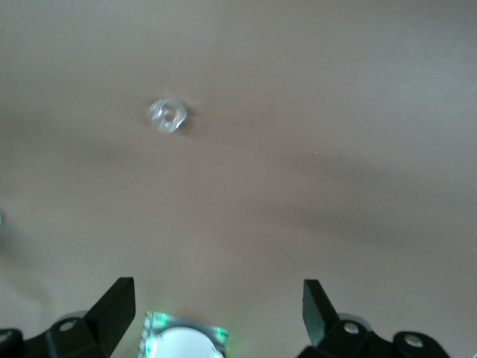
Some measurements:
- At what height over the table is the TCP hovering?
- The drop is 0.372m.
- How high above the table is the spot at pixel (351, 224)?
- It's 0.000m up.
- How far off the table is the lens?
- The camera is at 0.503m.
